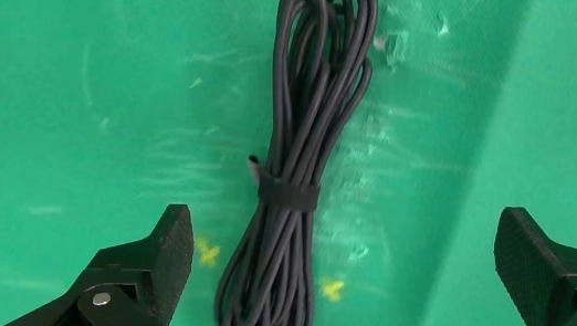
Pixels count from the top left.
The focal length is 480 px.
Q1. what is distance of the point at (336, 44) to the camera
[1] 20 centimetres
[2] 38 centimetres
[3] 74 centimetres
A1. [1]

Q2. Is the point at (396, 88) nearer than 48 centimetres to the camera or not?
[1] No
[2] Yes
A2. [2]

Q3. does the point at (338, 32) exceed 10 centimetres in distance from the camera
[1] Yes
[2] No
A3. [1]

